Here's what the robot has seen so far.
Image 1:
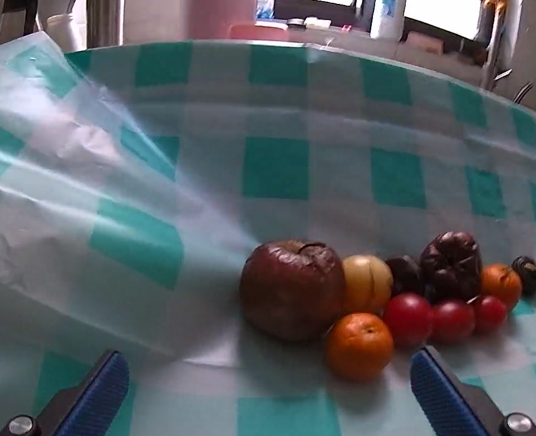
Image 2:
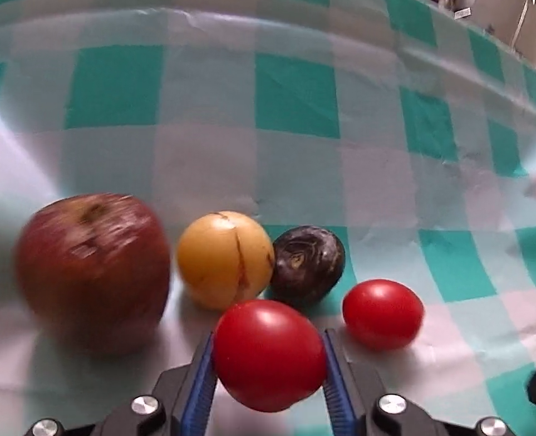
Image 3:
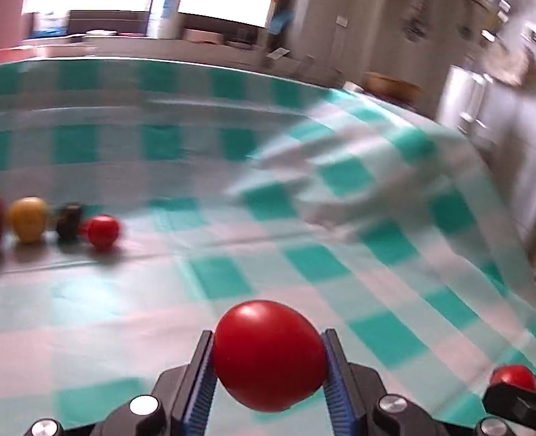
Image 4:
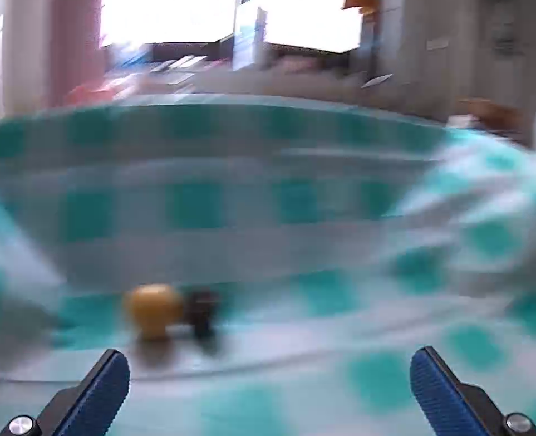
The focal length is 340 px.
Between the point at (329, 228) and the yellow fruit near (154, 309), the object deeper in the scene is the point at (329, 228).
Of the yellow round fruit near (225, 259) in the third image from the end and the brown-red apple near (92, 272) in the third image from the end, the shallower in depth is the brown-red apple.
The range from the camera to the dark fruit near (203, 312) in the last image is 0.266m.
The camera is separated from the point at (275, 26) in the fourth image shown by 0.994m.
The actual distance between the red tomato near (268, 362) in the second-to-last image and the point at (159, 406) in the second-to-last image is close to 0.036m.
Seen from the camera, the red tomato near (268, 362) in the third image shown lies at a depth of 0.096m.
